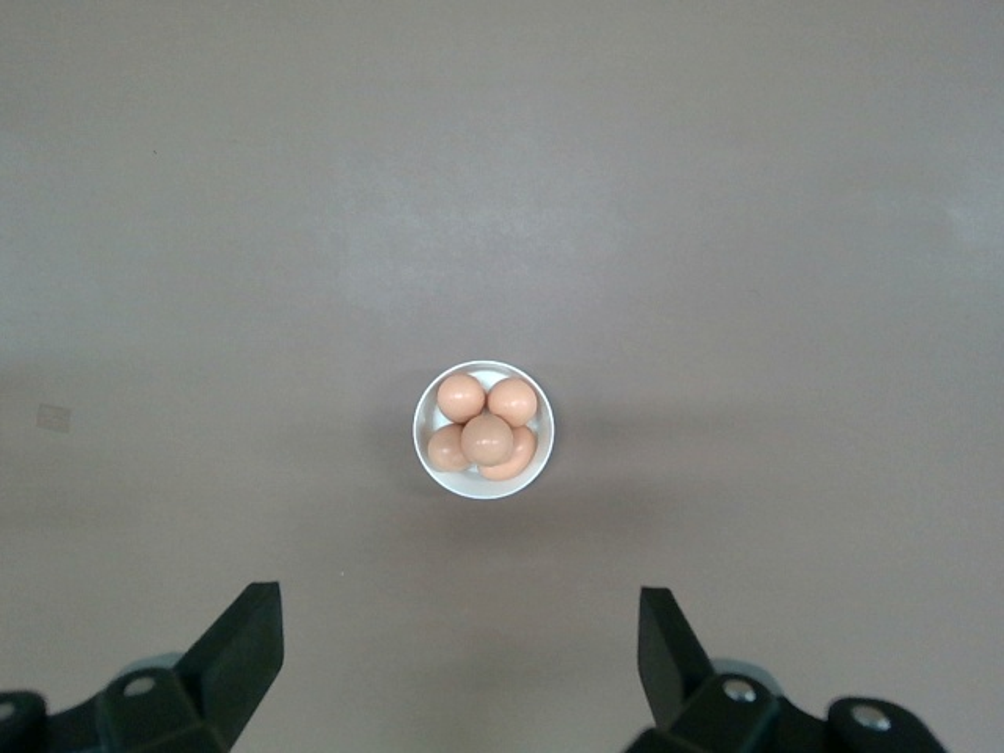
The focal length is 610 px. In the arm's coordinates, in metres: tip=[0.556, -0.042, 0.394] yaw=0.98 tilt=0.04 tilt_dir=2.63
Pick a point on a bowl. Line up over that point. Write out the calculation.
Bowl: at (483, 432)
Spot straight below the gripper: (490, 417)
Gap right in the picture ≈ -0.005 m
Gap up in the picture ≈ -0.011 m
Picture right, in the arm's axes = (cos(yaw), sin(yaw)) = (cos(0.98), sin(0.98)) = (0.557, 0.830)
Picture up, in the arm's axes = (-sin(yaw), cos(yaw)) = (-0.830, 0.557)
Move = gap right · picture right + gap up · picture up = -0.005 · (0.557, 0.830) + (-0.011) · (-0.830, 0.557) = (0.006, -0.010) m
Goal = tip + move = (0.556, -0.042) + (0.006, -0.010) = (0.562, -0.052) m
Length of the move = √(0.006² + (-0.010)²) = 0.012 m
Already lined up (within 0.02 m)? 0.012 < 0.02, so yes
